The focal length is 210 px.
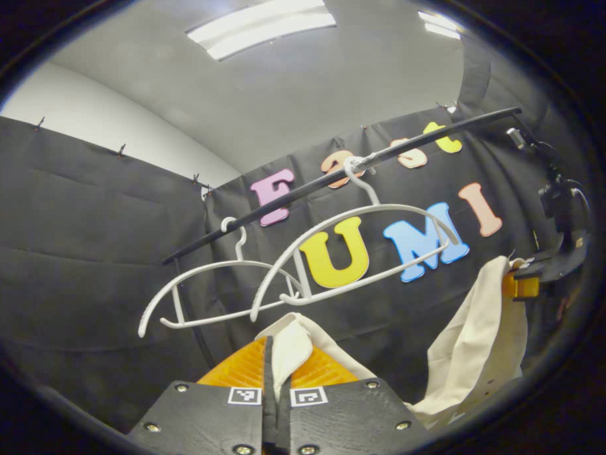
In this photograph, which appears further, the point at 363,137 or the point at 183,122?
the point at 183,122

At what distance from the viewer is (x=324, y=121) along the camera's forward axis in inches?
82.46

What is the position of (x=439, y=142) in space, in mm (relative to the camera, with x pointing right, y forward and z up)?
(756, 877, 507)

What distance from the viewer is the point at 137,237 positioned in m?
0.729

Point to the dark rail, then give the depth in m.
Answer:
(341, 174), 0.325 m

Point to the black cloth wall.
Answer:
(72, 252)

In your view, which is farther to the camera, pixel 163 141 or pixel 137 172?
pixel 163 141

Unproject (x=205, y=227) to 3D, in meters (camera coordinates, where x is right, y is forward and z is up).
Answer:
(-0.629, 1.264, 0.003)

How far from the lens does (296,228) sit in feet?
3.543

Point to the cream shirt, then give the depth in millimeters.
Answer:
(292,347), 109 millimeters

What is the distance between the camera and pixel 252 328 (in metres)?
0.878

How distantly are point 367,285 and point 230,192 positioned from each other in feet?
3.424

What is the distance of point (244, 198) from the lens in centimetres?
124.8

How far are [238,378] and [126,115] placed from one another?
1.896 metres

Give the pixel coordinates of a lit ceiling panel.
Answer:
(263, 24)

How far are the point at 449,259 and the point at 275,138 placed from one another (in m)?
2.160

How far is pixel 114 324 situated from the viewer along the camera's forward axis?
44.1cm

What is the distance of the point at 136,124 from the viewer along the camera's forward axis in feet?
3.453

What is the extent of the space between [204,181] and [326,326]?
1548 millimetres

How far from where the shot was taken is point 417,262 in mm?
293

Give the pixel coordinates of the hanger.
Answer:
(355, 252)

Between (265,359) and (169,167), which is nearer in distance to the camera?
(265,359)
